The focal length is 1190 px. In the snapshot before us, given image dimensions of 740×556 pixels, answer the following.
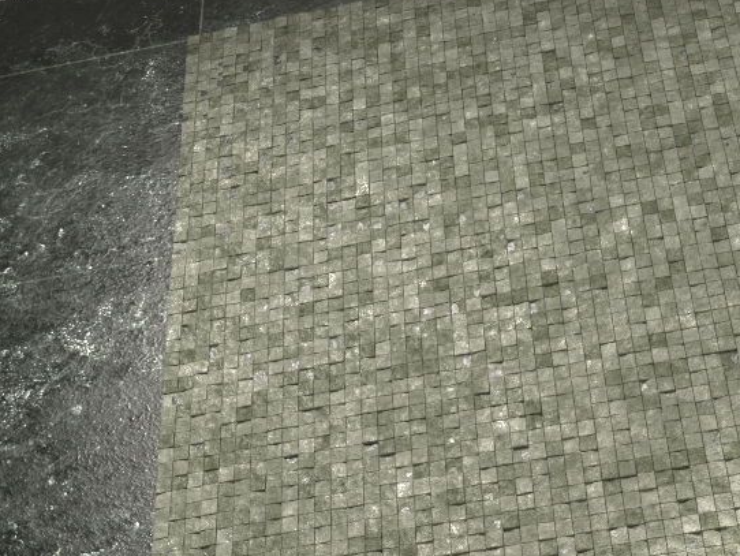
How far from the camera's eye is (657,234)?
152 centimetres

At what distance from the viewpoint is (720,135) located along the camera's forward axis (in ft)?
5.18

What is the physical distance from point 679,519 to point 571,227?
0.44 m

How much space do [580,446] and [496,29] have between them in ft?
2.33

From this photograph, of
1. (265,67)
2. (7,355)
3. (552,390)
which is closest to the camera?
(552,390)

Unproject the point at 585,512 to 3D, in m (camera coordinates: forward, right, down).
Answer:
(1.33, 0.24, 0.27)

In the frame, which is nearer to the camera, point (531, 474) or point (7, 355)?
point (531, 474)

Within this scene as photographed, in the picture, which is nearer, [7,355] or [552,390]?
[552,390]

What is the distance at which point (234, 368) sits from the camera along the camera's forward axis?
5.23 feet

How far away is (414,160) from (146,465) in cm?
55

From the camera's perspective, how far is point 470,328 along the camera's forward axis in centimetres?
152

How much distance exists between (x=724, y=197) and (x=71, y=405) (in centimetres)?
90

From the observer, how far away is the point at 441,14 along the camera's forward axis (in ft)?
6.11

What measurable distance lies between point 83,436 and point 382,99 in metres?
0.64

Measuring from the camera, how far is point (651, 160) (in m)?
1.59

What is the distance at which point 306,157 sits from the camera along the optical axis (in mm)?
1769

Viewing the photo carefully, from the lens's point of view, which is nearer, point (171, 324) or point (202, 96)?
point (171, 324)

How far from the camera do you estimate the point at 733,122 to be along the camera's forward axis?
1.59m

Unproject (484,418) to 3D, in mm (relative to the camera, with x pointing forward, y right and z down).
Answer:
(1442, 139, 171)

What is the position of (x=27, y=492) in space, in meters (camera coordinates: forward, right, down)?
(1.58, -0.43, 0.27)

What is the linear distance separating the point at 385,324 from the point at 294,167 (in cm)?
32

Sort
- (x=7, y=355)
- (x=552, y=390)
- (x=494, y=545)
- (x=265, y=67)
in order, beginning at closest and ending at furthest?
(x=494, y=545) < (x=552, y=390) < (x=7, y=355) < (x=265, y=67)

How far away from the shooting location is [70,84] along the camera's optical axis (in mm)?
2001
